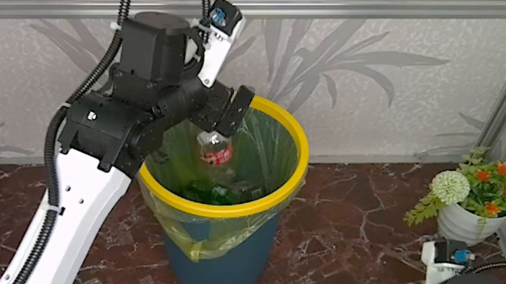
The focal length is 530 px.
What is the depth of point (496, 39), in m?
1.05
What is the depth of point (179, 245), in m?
0.86
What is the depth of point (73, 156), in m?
0.51
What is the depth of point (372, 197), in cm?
118.1
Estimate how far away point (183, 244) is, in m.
0.86
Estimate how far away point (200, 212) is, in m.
0.77
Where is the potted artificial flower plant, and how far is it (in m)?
(468, 202), 0.999 m
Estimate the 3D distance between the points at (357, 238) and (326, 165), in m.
0.21
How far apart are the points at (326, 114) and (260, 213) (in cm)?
50.6
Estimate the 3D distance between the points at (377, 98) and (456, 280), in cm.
66.1
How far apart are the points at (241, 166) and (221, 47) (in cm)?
39.0
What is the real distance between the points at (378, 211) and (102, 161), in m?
0.82
